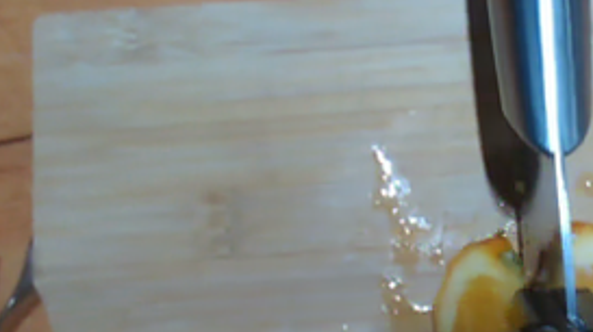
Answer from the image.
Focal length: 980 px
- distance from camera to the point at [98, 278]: 0.287 metres
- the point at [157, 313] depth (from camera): 0.284 metres
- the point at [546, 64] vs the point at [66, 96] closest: The point at [546, 64]
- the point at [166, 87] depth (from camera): 0.288 metres
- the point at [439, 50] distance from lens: 0.278 metres
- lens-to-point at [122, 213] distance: 0.287 metres
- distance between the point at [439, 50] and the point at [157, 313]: 0.109 metres
